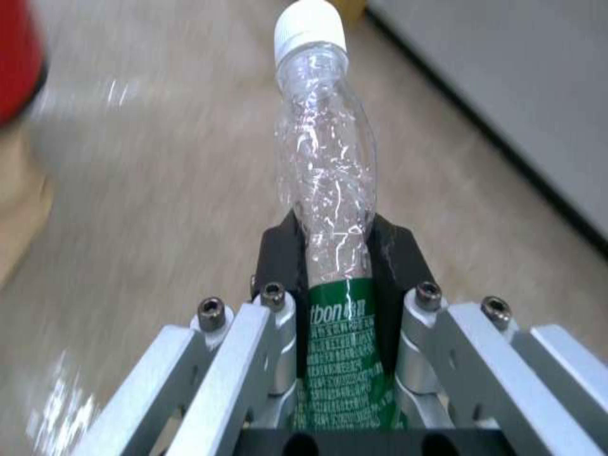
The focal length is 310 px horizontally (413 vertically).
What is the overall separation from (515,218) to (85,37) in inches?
40.62

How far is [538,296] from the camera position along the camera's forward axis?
69.7 cm

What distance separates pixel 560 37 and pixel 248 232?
1.16 metres

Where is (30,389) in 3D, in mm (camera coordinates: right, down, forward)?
(-239, 104, 270)

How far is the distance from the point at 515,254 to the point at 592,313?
8.46 inches

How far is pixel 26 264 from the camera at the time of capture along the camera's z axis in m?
0.32

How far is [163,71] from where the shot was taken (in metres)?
0.56

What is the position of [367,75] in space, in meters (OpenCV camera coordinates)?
(0.190, -0.352, 0.943)

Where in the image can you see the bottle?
[326, 158]

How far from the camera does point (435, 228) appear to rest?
2.187 ft

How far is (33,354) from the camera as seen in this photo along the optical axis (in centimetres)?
28.3

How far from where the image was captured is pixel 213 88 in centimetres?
59.9

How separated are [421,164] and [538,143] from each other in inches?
24.19

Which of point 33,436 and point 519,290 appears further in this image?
point 519,290

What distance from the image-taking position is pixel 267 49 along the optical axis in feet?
2.53

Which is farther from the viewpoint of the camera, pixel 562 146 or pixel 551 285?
pixel 562 146

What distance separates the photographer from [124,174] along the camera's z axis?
417mm

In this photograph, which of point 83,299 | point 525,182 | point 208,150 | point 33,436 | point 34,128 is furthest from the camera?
point 525,182
